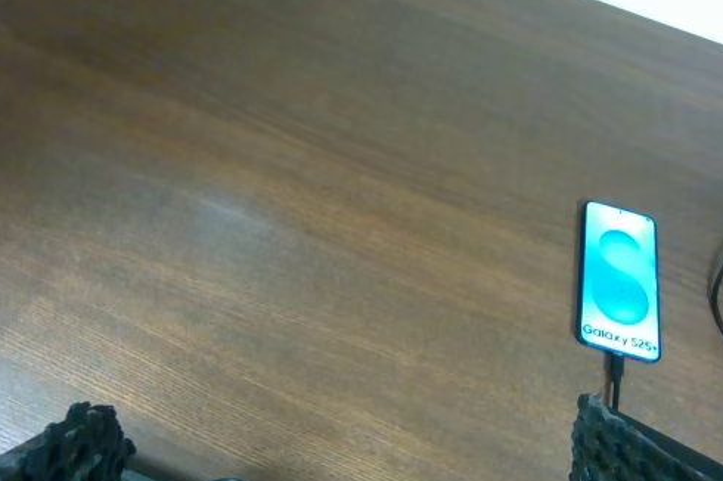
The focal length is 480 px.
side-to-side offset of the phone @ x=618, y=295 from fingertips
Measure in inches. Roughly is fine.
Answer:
10 in to the right
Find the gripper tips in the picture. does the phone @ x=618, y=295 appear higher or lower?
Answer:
higher
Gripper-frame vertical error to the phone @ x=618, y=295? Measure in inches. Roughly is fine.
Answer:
6 in down
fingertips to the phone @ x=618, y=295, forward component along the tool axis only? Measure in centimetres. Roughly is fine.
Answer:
~32 cm
